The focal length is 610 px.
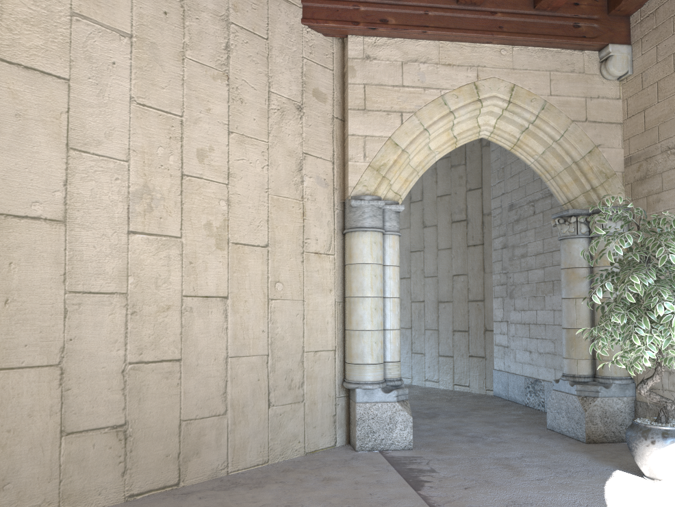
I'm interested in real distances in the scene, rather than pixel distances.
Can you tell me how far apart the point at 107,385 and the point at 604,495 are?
102 inches

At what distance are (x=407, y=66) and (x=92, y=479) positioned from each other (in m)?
3.37

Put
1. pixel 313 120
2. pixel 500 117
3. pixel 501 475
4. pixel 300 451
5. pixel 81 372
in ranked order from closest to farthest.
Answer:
pixel 81 372
pixel 501 475
pixel 300 451
pixel 313 120
pixel 500 117

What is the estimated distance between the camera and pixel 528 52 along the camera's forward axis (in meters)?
4.62

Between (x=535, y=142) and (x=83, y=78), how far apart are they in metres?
3.27

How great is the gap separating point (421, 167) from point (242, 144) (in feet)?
4.80

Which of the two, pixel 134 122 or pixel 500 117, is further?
pixel 500 117

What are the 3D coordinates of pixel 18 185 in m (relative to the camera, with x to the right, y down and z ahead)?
(-1.42, -0.30, 2.70)

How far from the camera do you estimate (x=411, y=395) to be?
6.92 meters

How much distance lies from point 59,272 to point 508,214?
5021mm

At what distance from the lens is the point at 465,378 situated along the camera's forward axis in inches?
287

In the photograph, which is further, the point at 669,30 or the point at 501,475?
the point at 669,30

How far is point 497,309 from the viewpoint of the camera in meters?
6.91

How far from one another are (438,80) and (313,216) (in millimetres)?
1382

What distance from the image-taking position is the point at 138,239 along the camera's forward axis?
315cm

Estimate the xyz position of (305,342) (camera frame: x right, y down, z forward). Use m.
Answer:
(-0.21, 0.60, 4.07)

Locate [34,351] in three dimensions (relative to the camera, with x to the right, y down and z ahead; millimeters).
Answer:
(-1361, 441, 2702)

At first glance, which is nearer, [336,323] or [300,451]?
[300,451]

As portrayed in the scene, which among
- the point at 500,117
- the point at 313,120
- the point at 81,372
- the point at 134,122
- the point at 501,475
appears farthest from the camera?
the point at 500,117

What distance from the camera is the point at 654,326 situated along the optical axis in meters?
3.17

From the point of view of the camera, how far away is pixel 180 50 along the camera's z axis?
3.44 metres

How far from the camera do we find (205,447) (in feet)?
11.1

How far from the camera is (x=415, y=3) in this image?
439 cm
